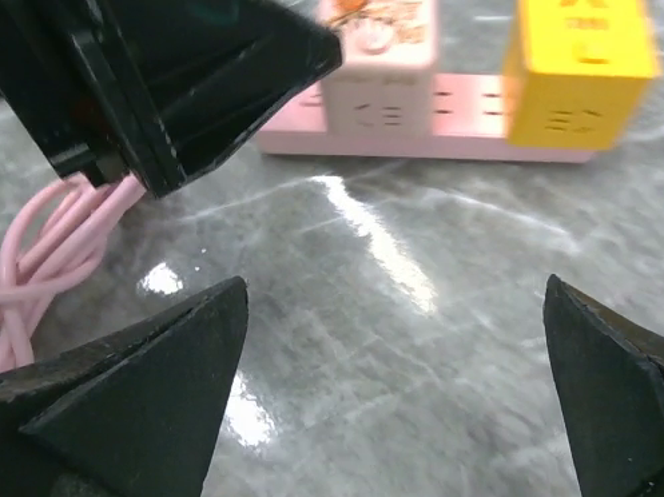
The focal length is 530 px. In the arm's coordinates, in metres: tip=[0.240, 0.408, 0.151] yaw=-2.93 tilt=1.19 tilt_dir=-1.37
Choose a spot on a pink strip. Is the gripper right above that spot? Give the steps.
Pink strip: pixel (461, 110)
Going straight down, the gripper lands at: (401, 342)
Gap right in the picture: about 0.033 m
Gap up in the picture: about 0.126 m
Picture right, in the arm's axes = (cos(yaw), sin(yaw)) = (cos(-2.93), sin(-2.93)) = (-0.978, -0.210)
Picture up, in the arm's axes = (-sin(yaw), cos(yaw)) = (0.210, -0.978)
Move = gap right * picture right + gap up * picture up = 0.033 * (-0.978, -0.210) + 0.126 * (0.210, -0.978) = (-0.006, -0.130) m
New position = tip + move = (0.240, 0.408) + (-0.006, -0.130) = (0.234, 0.278) m
Distance to move = sqrt((-0.006)^2 + (-0.130)^2) = 0.130 m
Lined up (within 0.02 m)? 0.130 >= 0.02, so no
